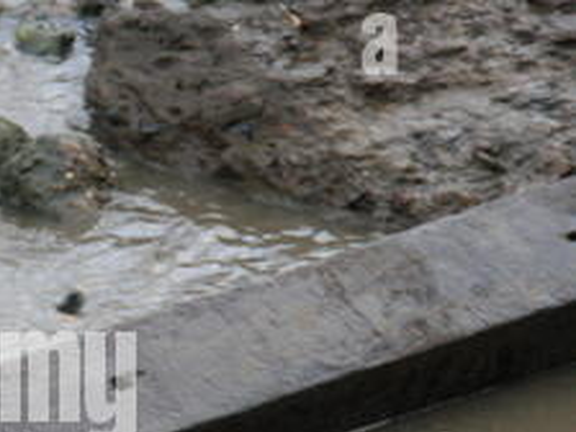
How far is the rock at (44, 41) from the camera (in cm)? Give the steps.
Edges: (14, 33), (74, 46)
Physical size ≈ 32.9 cm
Size in pixels = √((74 - 14)² + (46 - 33)²) = 61 px
Focal length ≈ 4070 px
Depth = focal length × physical size / size in pixels = 4070 × 32.9 / 61 = 2195.1 cm
